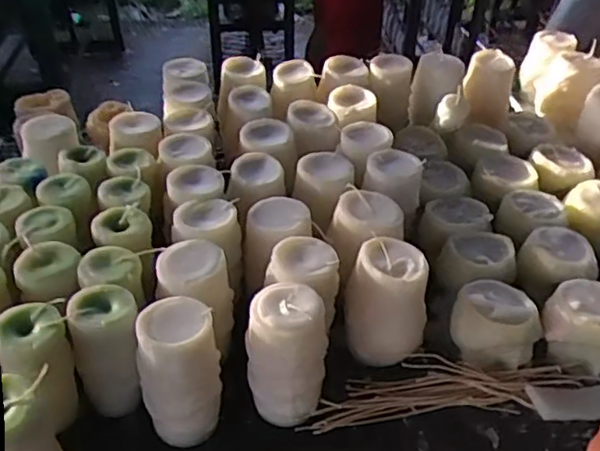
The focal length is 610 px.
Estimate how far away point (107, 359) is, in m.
0.48
